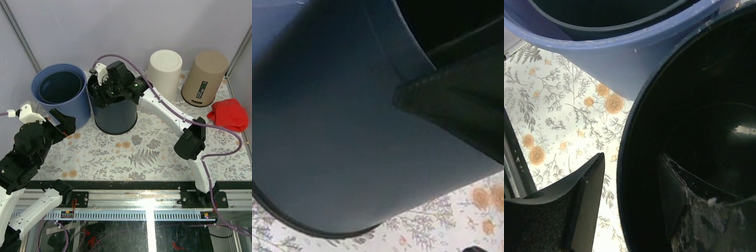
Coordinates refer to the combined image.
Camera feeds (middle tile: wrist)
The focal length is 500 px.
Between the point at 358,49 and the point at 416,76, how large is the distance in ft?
0.15

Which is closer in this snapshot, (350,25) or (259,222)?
(350,25)

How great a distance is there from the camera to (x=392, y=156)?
1.197ft

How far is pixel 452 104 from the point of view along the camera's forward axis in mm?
293

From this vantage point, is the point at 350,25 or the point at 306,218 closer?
the point at 350,25

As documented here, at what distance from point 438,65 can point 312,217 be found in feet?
0.74

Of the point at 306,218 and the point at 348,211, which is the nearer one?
the point at 348,211

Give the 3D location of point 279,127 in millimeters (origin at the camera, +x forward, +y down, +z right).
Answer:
(417, 1, -82)

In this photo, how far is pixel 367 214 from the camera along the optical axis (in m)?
0.46

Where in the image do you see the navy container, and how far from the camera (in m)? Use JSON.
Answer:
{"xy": [327, 135], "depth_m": 0.382}

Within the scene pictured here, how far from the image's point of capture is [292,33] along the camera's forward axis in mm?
382

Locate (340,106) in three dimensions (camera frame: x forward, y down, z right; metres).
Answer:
(0.360, -0.013, -0.027)

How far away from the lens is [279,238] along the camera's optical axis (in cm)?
48.7

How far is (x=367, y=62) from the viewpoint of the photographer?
0.33 metres

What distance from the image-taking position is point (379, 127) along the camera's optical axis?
35.0 centimetres

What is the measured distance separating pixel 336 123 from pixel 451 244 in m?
0.31

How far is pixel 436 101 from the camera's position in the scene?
0.30 m

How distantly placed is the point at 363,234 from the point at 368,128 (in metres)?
0.23
